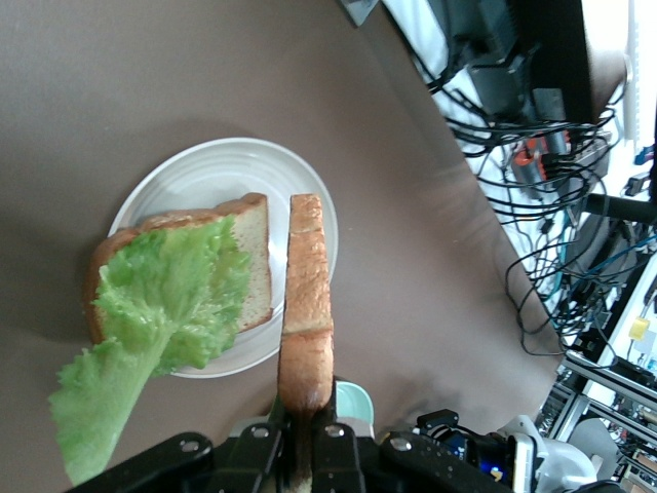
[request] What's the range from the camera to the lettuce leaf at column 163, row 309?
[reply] 25.5 centimetres
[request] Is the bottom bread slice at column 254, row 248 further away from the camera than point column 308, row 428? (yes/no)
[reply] yes
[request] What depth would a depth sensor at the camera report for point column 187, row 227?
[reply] 27.1 centimetres
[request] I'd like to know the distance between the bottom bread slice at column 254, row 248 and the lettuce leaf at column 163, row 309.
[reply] 9.2 centimetres
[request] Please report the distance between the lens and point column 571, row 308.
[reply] 103.0 centimetres
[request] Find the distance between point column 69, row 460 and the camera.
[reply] 20.5 centimetres
